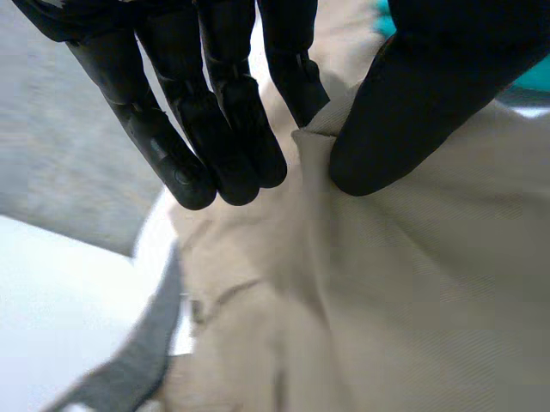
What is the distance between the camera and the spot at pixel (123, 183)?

21.2 inches

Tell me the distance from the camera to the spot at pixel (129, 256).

22.9 inches

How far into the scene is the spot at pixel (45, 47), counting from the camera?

16.9 inches

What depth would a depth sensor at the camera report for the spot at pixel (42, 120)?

18.1 inches

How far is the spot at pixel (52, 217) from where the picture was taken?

20.1 inches

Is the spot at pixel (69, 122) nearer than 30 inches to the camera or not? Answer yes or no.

Yes

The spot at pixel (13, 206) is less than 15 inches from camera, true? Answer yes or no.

No

